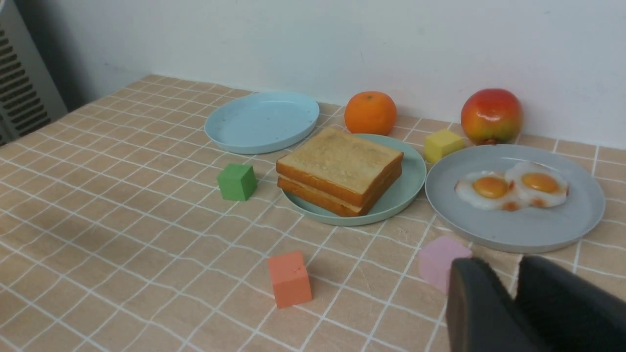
- Need depth of the pink cube at (435,261) from the camera.
- 411 mm
- point (488,321) vs the slices at (340,159), which is further away
- the slices at (340,159)
- Could you estimate how far the grey-blue plate at (513,235) is from the camera?
- 469 mm
